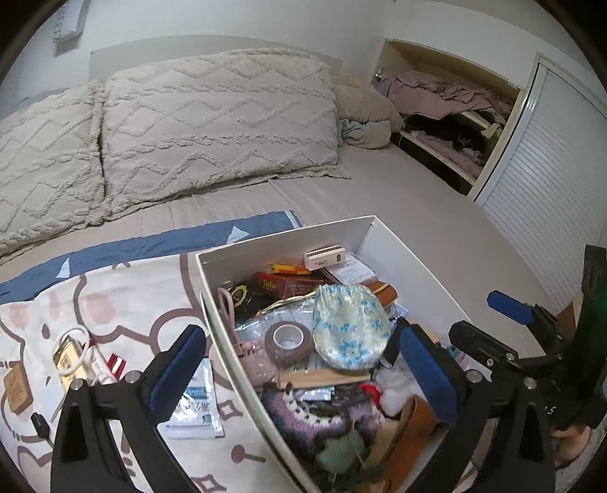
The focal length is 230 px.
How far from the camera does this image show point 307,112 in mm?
562

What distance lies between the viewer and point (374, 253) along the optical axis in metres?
0.36

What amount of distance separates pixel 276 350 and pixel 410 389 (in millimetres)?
147

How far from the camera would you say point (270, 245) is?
26.7 cm

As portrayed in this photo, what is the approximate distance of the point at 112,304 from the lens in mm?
234

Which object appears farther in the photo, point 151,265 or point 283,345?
point 151,265

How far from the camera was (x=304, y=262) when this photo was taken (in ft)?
1.04

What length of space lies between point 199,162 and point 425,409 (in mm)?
582

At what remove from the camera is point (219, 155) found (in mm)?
474

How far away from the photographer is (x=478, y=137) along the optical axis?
0.79 m

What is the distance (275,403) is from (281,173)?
21.23 inches

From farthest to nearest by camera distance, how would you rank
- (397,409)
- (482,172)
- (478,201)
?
(478,201) → (482,172) → (397,409)

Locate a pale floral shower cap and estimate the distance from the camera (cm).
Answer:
[351,326], 22.5 cm

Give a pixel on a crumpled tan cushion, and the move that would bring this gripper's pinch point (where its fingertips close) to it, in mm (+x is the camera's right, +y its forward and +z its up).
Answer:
[364, 102], offset (268, 662, 697)

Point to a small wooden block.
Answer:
(17,387)

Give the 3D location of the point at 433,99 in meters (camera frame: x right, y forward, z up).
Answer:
(0.608, 0.756, 0.740)

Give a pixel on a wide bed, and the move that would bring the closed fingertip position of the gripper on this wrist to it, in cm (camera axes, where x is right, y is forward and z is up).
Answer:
(379, 197), offset (22.8, 50.0, 21.5)

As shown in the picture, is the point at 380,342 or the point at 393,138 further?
the point at 393,138

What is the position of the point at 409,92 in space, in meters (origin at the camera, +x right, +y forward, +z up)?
(0.537, 0.843, 0.835)

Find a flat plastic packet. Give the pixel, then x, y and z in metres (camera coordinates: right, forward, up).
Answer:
[194, 402], at (-0.118, 0.202, -0.157)

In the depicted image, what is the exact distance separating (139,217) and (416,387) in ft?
1.79

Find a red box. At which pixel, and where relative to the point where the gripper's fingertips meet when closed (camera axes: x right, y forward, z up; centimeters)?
(288, 284), offset (-1.4, 13.2, 0.7)

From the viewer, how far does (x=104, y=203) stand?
36.3 cm
